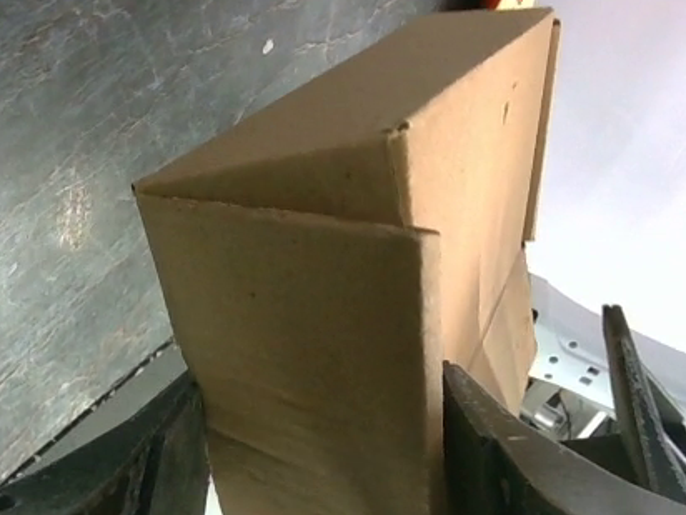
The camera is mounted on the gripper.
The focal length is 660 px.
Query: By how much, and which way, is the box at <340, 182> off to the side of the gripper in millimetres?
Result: 3 millimeters right
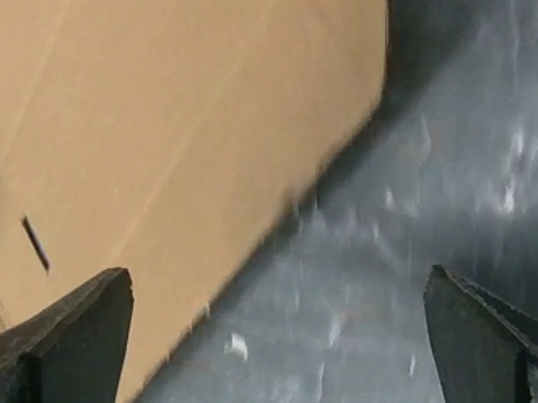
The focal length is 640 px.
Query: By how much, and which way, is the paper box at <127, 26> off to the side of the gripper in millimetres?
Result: 53 millimeters left
